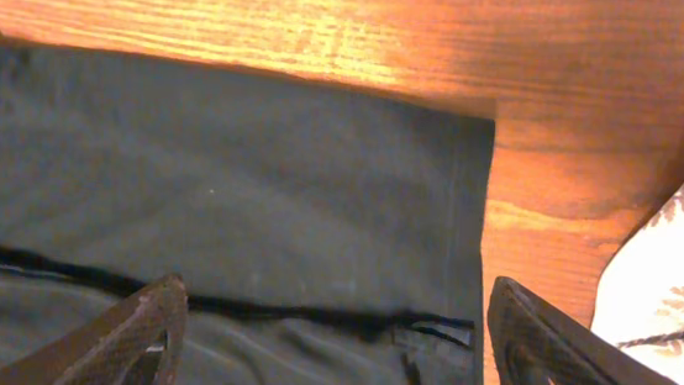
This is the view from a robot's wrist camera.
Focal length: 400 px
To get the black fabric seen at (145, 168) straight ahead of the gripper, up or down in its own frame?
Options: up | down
down
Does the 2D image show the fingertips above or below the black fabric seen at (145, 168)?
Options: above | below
below
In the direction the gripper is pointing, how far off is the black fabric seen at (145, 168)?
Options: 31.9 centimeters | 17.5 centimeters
17.5 centimeters
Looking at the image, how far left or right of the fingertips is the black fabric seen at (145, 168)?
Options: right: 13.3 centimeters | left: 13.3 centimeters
left: 13.3 centimeters
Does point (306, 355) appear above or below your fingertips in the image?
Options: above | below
below
